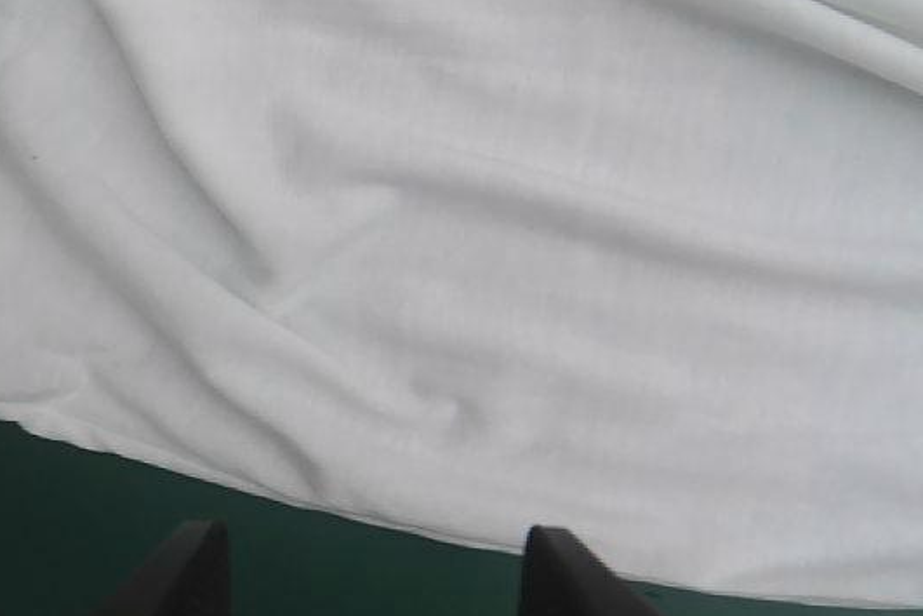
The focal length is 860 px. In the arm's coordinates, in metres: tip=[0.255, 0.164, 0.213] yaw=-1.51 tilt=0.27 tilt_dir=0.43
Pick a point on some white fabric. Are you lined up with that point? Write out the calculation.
White fabric: pixel (461, 261)
Spot straight below the gripper: (413, 420)
Error right in the picture ≈ 0.012 m
Error up in the picture ≈ 0.047 m
Picture right, in the arm's axes = (cos(yaw), sin(yaw)) = (cos(-1.51), sin(-1.51)) = (0.061, -0.998)
Picture up, in the arm's axes = (-sin(yaw), cos(yaw)) = (0.998, 0.061)
Move = error right × picture right + error up × picture up = 0.012 × (0.061, -0.998) + 0.047 × (0.998, 0.061) = (0.048, -0.009) m
Goal = tip + move = (0.255, 0.164) + (0.048, -0.009) = (0.303, 0.155) m
Distance to move = √(0.048² + (-0.009)²) = 0.049 m
Lined up (within 0.02 m)? 0.049 ≥ 0.02, so no
